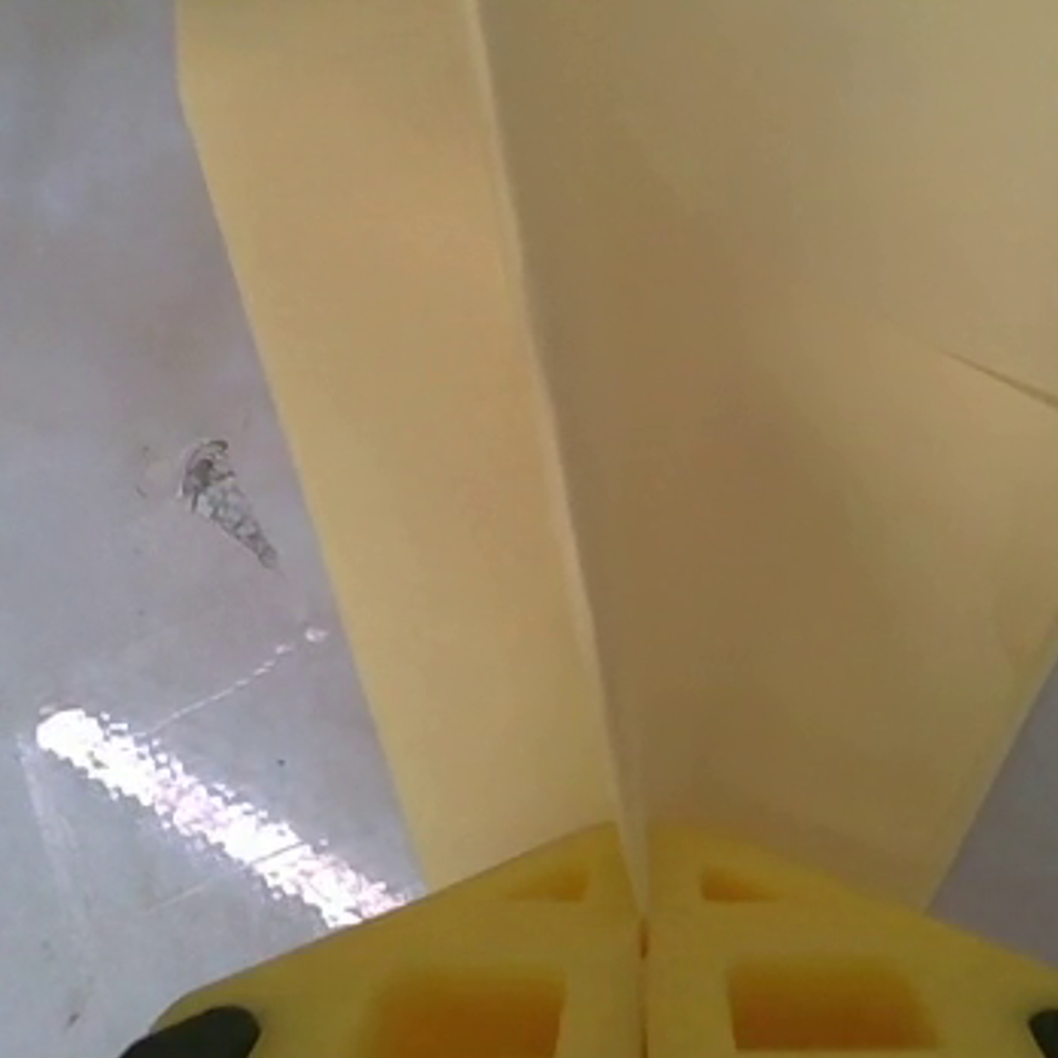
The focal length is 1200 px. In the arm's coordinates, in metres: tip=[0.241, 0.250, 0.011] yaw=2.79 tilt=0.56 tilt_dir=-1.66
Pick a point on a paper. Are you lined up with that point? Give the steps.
Paper: pixel (919, 31)
Where the gripper would land: (663, 867)
Offset right in the image ≈ 0.022 m
Offset up in the image ≈ 0.068 m
Image right, in the arm's axes = (cos(yaw), sin(yaw)) = (cos(2.79), sin(2.79)) = (-0.939, 0.344)
Image up, in the arm's axes = (-sin(yaw), cos(yaw)) = (-0.344, -0.939)
Move = offset right * image right + offset up * image up = 0.022 * (-0.939, 0.344) + 0.068 * (-0.344, -0.939) = (-0.044, -0.056) m
Target = tip + move = (0.241, 0.250) + (-0.044, -0.056) = (0.197, 0.194) m
Distance to move = sqrt((-0.044)^2 + (-0.056)^2) = 0.071 m
Lined up (within 0.02 m)? 0.071 >= 0.02, so no
